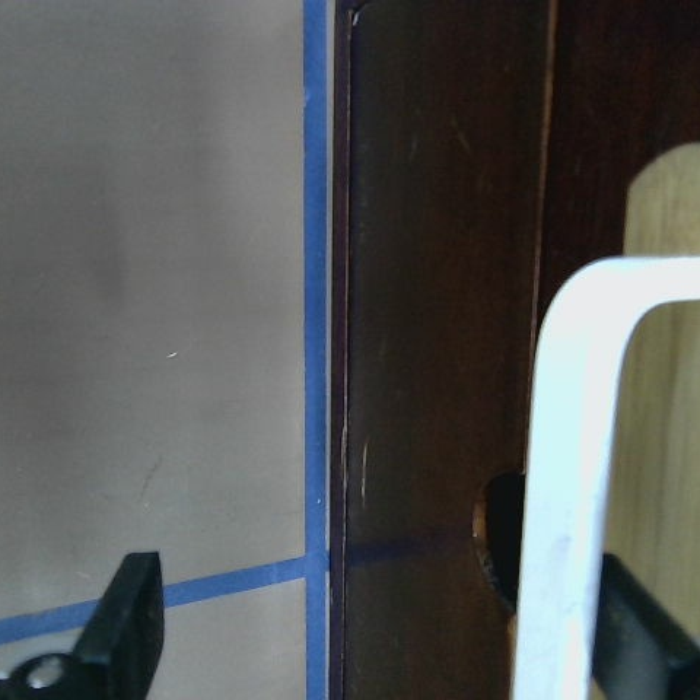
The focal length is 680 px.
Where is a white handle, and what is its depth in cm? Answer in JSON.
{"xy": [597, 309], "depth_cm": 11.5}
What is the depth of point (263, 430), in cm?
27.1
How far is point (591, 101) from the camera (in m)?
0.151
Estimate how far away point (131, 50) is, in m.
0.230
